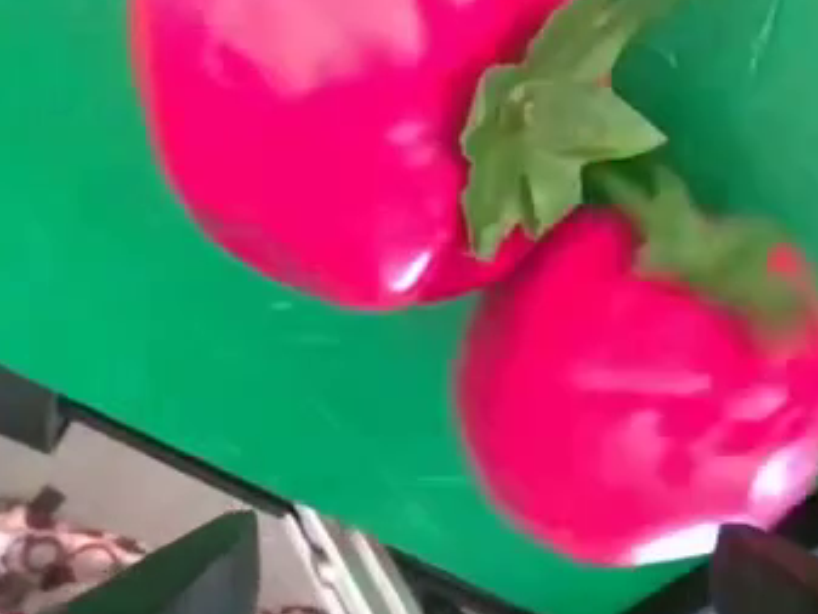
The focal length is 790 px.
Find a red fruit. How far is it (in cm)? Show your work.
Position in the image: (646, 418)
Edge pixels: (614, 565), (669, 284)
Size in pixels = sqrt((669 - 614)^2 + (565 - 284)^2) = 286 px
Real size ≈ 4.6 cm
Distance = focal length * real size / size in pixels = 790 * 4.6 / 286 = 12.7 cm
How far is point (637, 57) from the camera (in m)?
0.14
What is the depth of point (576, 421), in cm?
12.0
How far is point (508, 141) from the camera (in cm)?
10.1
